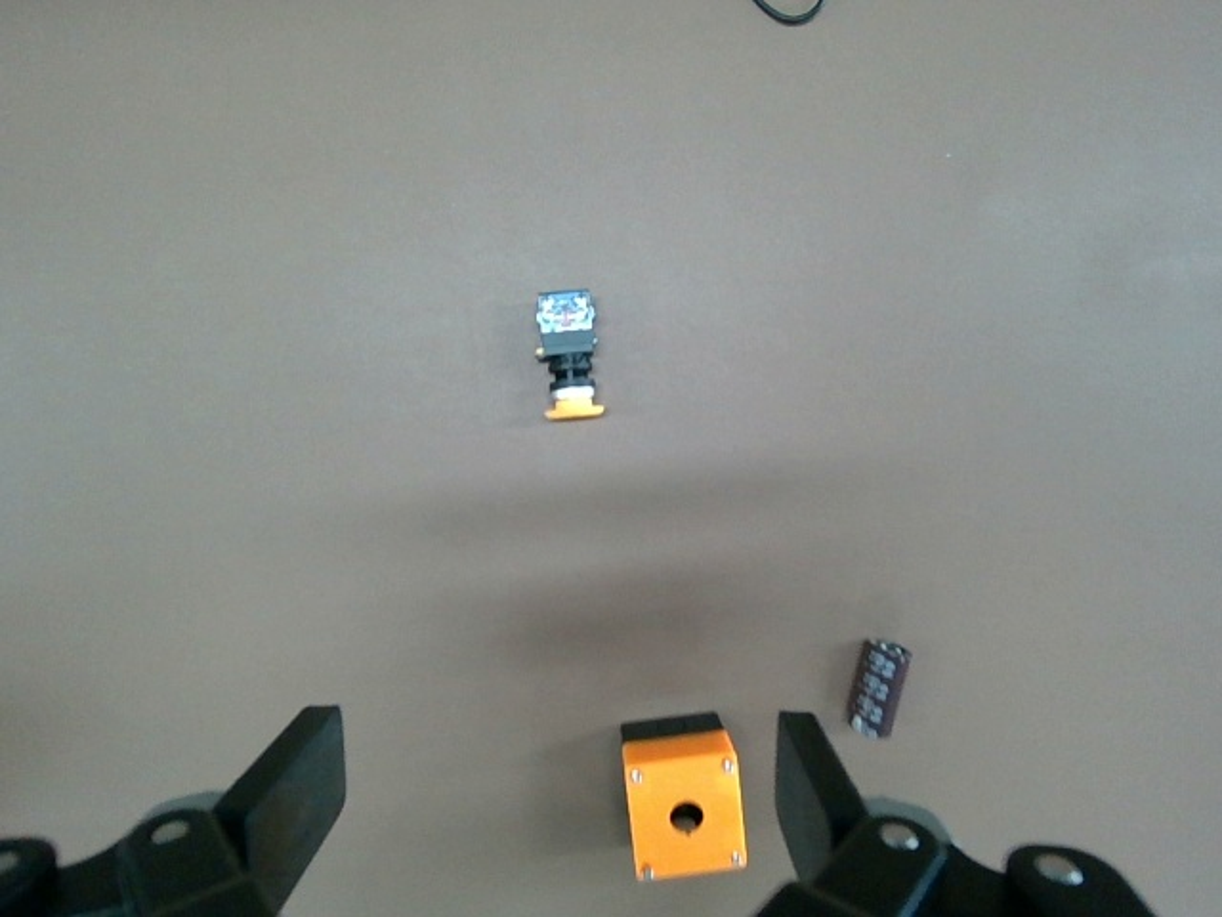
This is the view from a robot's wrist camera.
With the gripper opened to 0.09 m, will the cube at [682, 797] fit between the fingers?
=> Yes.
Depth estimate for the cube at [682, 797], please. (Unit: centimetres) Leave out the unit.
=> 46.7
